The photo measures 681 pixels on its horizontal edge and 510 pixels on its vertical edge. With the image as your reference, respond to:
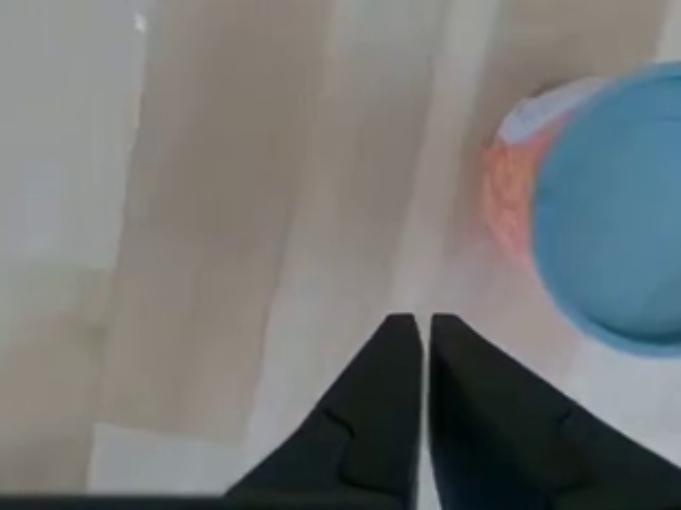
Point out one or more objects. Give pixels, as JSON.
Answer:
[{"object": "orange-sided can", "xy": [673, 205]}]

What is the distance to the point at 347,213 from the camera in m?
0.207

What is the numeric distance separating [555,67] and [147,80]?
0.115 metres

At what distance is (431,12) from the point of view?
0.196 m

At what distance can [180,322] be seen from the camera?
0.213 m

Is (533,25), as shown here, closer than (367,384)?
No

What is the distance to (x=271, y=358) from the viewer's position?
21.5cm

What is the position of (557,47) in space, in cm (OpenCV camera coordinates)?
(6.1, -5.8, 19.8)

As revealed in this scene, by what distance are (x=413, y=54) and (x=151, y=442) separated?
0.140m

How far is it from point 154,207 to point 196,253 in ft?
0.059

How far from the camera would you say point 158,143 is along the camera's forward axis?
0.202 meters

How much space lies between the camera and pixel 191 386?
0.217m

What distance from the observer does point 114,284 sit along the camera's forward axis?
8.27 inches

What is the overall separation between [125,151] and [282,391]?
84 millimetres

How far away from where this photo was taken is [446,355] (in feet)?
0.290

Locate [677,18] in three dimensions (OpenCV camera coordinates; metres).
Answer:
(0.095, -0.066, 0.197)

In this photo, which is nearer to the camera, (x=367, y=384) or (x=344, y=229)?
(x=367, y=384)
